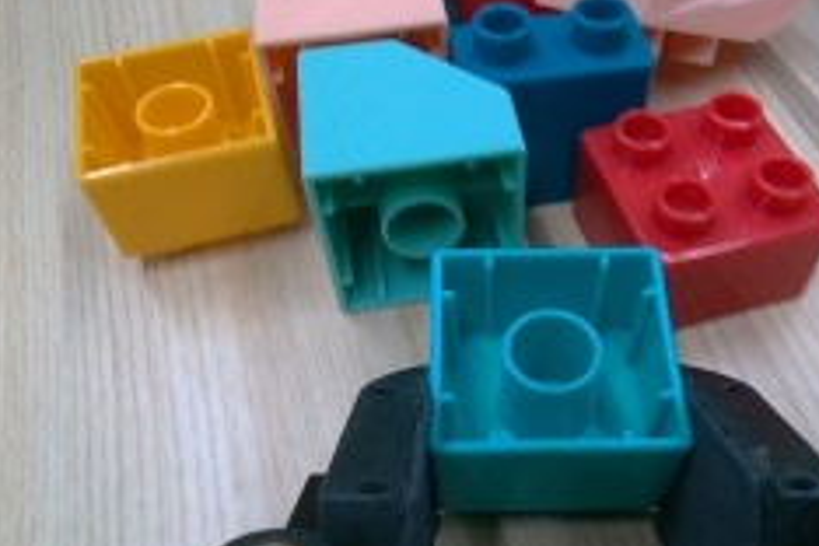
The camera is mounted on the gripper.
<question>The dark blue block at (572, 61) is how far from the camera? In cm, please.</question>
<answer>12.3cm</answer>
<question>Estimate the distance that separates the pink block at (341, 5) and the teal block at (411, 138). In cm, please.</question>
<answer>3.6cm</answer>
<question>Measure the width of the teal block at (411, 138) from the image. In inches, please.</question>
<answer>1.2in</answer>
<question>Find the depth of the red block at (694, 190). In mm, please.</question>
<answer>116mm</answer>
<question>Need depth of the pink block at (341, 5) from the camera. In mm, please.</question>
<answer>126mm</answer>
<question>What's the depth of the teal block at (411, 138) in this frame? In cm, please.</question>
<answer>10.8cm</answer>
